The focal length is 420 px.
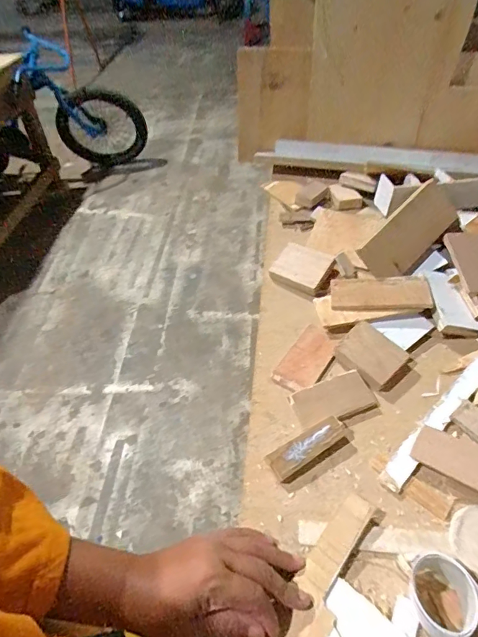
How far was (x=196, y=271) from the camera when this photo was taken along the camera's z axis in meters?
1.862

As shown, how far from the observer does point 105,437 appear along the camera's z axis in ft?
4.599

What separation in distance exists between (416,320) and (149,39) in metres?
2.423

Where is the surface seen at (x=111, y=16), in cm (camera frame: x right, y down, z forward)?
(-70.9, -167.8, 233.0)

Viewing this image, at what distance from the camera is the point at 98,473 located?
4.309 ft

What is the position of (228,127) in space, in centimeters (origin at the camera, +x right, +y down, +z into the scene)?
(-5.8, -108.3, 237.9)

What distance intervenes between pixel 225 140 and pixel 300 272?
203.0 centimetres

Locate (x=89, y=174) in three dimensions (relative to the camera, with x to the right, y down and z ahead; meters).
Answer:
(-0.903, -0.869, 2.537)

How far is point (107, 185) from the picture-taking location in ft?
7.794

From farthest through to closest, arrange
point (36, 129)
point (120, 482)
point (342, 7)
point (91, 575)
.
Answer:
1. point (36, 129)
2. point (120, 482)
3. point (342, 7)
4. point (91, 575)

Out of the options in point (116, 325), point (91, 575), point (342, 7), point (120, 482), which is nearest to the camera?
point (91, 575)

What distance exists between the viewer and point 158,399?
4.876ft

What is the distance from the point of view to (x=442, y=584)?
0.359m

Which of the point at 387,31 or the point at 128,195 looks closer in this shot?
the point at 387,31

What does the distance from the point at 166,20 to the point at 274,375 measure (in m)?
2.381

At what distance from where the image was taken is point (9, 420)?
1473 mm

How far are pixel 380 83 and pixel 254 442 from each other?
0.632 meters

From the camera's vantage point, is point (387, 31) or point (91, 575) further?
point (387, 31)

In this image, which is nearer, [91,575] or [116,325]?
[91,575]

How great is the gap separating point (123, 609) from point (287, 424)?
234 mm

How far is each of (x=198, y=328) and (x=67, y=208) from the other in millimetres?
1393

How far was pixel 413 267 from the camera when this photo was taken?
1.993 ft

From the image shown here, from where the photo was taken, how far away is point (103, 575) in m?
0.335
